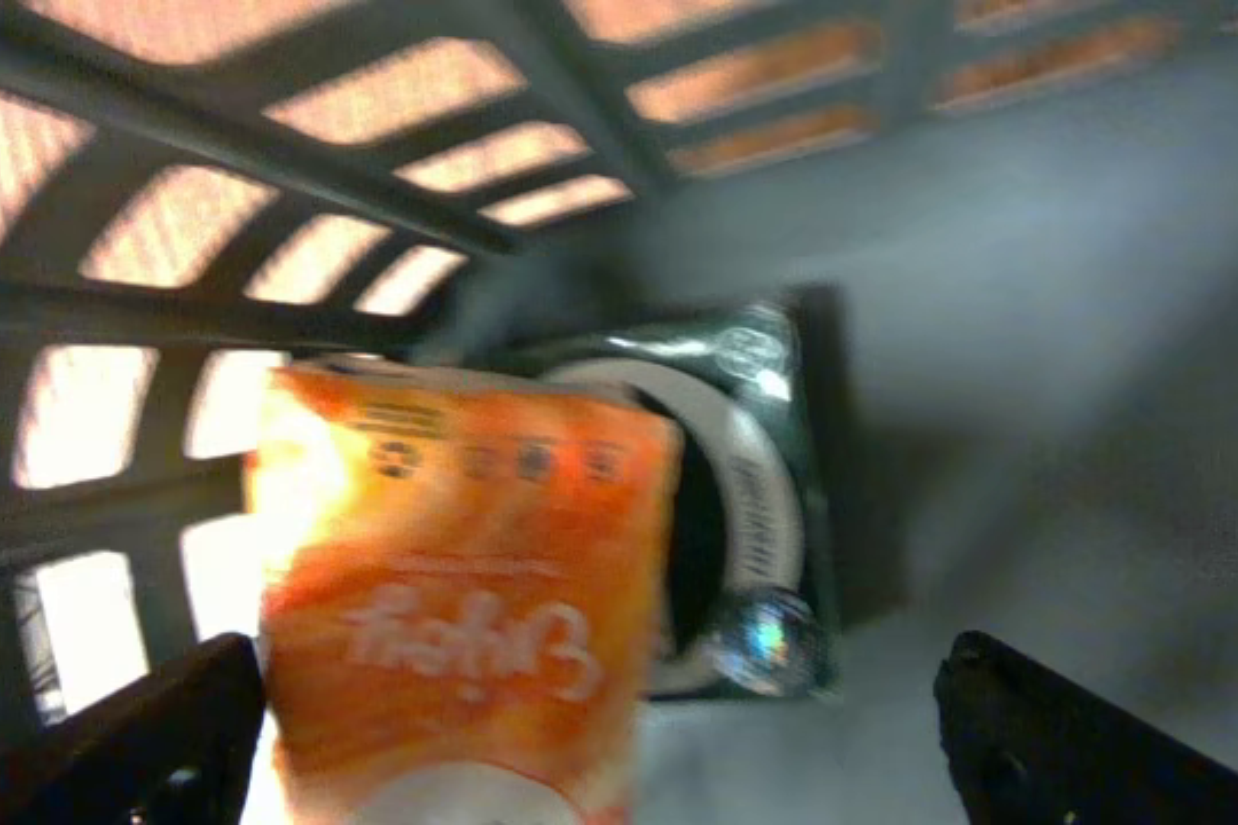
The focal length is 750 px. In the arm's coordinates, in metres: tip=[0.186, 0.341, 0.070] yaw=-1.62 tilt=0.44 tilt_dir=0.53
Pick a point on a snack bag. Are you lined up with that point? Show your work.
Snack bag: at (461, 491)
Where the gripper would land: (652, 567)
Offset right in the picture ≈ -0.014 m
Offset up in the picture ≈ 0.024 m
Picture right, in the arm's axes = (cos(yaw), sin(yaw)) = (cos(-1.62), sin(-1.62)) = (-0.049, -0.999)
Picture up, in the arm's axes = (-sin(yaw), cos(yaw)) = (0.999, -0.049)
Move = offset right · picture right + offset up · picture up = -0.014 · (-0.049, -0.999) + 0.024 · (0.999, -0.049) = (0.025, 0.013) m
New position = tip + move = (0.186, 0.341) + (0.025, 0.013) = (0.211, 0.354) m
Distance to move = √(0.025² + 0.013²) = 0.028 m
Lined up (within 0.02 m)? 0.028 ≥ 0.02, so no
